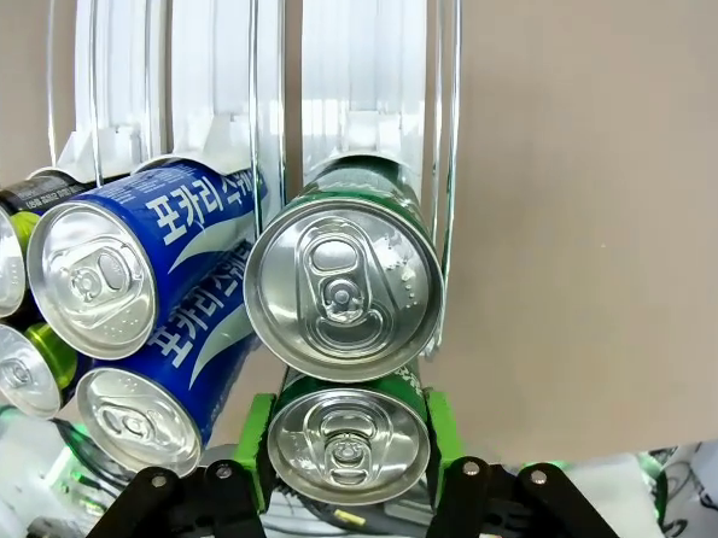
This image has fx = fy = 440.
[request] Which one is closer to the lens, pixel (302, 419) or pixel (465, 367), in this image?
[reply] pixel (302, 419)
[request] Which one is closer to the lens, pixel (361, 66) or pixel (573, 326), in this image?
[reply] pixel (361, 66)
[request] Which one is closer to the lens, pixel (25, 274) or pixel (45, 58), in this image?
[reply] pixel (25, 274)
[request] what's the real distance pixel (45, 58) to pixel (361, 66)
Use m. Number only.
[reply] 0.216
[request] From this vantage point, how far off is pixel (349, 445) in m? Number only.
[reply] 0.113
